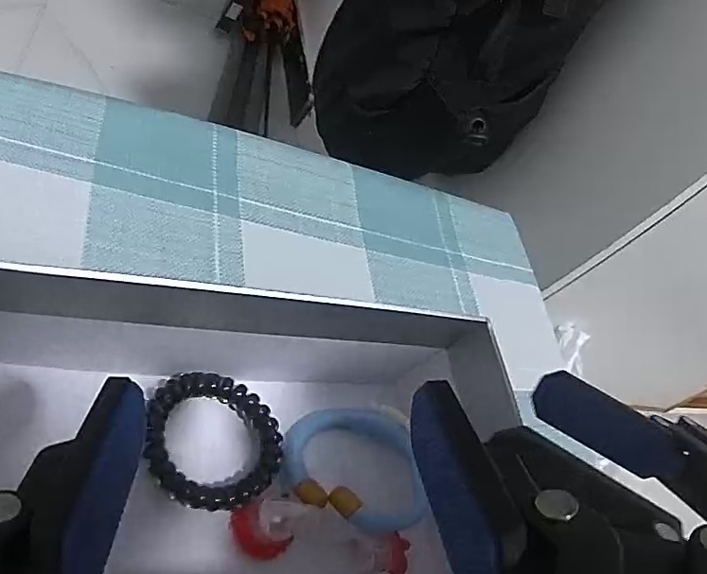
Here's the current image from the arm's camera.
Ranking the plaid-covered table near 87,175 and the grey open box near 238,303 by depth, the farther comes out as the plaid-covered table.
From the viewpoint of this photo, the spot at pixel 266,520 is 184 mm away.
Along the camera's viewing axis, the spot at pixel 636,302 is 569 mm out.
From where the picture was taken, the spot at pixel 323,159 is about 321 mm away.
